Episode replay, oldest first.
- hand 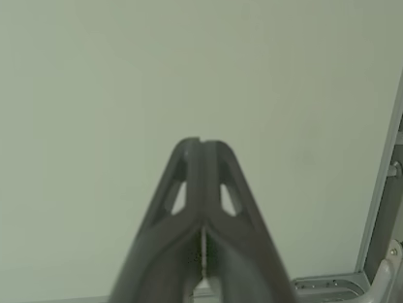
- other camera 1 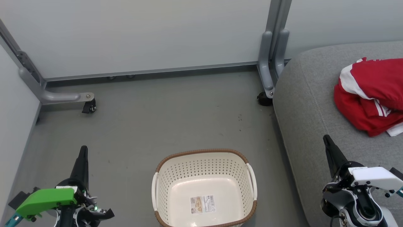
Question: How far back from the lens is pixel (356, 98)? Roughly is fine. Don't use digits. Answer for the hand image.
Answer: Eighty-eight centimetres.

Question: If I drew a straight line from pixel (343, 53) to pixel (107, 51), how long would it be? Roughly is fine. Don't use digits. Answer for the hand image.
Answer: Forty-one centimetres.

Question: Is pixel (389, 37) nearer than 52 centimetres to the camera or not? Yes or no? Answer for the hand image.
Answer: No.

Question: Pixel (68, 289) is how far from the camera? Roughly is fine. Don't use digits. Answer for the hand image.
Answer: One hundred twelve centimetres.

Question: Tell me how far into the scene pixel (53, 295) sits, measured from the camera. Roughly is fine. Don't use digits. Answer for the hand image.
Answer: One hundred twelve centimetres.

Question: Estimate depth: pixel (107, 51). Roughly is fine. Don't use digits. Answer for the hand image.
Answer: Seventy-eight centimetres.

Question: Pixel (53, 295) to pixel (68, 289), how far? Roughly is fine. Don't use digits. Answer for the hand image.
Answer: Four centimetres.

